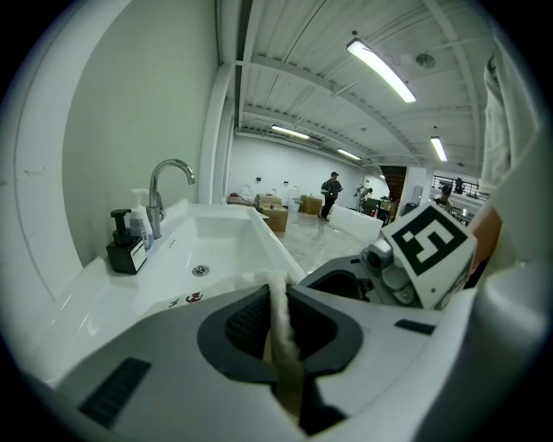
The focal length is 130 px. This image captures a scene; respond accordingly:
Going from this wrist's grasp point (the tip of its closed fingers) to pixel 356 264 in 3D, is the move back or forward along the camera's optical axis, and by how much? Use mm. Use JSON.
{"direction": "forward", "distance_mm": 31}

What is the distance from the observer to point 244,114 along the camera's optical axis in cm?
297.4

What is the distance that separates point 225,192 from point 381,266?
12.095 ft

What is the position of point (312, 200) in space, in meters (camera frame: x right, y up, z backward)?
(1.384, 0.790, -4.829)

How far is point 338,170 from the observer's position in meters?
4.965

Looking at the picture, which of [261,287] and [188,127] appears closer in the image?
[261,287]

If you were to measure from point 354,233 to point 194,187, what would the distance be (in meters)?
3.851

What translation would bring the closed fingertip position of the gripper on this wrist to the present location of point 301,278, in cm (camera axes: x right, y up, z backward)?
(5.7, -8.8, -19.5)

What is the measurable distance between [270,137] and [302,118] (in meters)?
1.443

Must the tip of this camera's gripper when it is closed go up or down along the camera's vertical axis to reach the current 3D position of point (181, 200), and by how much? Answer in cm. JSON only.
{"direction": "up", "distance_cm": 19.0}

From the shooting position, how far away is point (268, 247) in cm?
47.0

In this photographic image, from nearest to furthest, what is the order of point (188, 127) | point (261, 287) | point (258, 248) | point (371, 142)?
point (261, 287) < point (258, 248) < point (188, 127) < point (371, 142)

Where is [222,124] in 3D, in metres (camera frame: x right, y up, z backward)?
(-1.072, 1.948, -2.163)

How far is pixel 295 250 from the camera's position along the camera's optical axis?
214.1 centimetres

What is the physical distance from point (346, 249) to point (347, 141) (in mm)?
3709

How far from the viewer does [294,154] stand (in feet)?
14.991

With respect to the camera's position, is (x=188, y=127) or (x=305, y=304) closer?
(x=305, y=304)

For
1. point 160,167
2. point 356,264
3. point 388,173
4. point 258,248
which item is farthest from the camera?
point 388,173

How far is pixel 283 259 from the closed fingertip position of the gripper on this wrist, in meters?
0.284

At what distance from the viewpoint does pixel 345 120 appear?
2.651m

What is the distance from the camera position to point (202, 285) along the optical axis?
40.1 centimetres

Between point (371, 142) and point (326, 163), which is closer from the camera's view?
point (371, 142)

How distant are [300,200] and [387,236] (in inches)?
202.22

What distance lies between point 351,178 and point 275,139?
358.7 centimetres

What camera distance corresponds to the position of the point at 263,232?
0.576 metres

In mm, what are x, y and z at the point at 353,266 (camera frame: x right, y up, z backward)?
(95, -55, -141)

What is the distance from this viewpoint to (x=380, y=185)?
5.112 meters
